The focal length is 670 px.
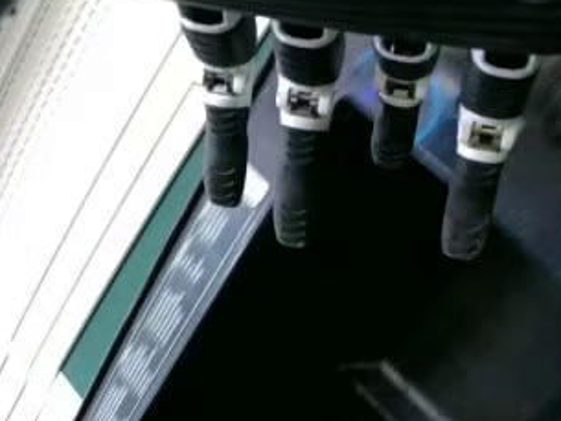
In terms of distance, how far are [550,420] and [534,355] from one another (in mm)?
53

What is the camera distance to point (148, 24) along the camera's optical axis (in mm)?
650

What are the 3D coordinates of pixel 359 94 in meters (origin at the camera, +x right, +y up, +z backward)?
(0.027, 0.040, -0.232)

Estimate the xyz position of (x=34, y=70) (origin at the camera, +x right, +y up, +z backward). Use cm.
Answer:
(-28.3, 15.5, -73.0)

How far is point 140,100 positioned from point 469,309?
0.375 meters

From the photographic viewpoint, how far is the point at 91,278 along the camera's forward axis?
721 mm

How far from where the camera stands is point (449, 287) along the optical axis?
51.6cm

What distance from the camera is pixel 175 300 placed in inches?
11.23

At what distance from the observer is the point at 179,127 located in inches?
25.39

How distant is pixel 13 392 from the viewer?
803mm

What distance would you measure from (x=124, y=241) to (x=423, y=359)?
333 mm

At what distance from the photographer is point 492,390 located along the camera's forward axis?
1.666 feet

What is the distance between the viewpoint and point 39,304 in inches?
29.98

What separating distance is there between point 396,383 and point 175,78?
348 millimetres

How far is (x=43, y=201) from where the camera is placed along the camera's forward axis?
739mm

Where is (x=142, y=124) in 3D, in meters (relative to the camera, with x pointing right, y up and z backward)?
(-0.139, 0.085, -0.666)
